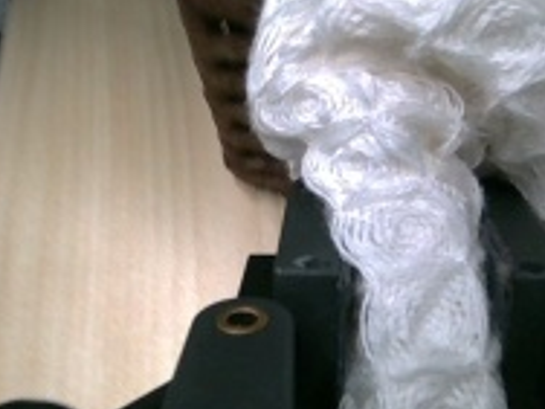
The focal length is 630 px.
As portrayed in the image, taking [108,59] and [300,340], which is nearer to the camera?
[300,340]

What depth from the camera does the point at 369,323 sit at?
0.072 metres

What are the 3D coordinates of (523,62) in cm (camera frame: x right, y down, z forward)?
(2.9, -1.6, 6.8)

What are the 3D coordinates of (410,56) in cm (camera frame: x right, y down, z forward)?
(1.7, -1.8, 7.4)

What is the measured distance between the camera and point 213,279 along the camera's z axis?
0.165 m

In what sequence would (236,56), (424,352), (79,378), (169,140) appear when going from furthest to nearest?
(169,140), (79,378), (236,56), (424,352)

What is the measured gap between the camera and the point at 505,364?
0.073 m

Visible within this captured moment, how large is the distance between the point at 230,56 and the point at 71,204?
0.241 feet

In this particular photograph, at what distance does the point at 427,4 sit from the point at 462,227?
0.026 meters

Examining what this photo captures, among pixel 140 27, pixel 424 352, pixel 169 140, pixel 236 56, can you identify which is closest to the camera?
pixel 424 352

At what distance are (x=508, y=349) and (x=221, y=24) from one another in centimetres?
8.2

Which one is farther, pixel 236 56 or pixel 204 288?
pixel 204 288

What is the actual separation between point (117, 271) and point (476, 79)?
0.119 m

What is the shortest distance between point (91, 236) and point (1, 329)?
1.21 inches

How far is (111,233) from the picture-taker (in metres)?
0.174

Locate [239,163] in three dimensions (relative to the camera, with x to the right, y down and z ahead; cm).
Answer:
(-0.8, -1.1, 16.8)

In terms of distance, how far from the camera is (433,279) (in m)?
0.071

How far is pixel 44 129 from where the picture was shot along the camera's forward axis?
19.1cm

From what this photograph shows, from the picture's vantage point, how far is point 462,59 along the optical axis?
0.234 ft

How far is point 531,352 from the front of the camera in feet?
0.237

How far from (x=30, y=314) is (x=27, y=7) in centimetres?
10.7

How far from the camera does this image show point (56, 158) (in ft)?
0.611
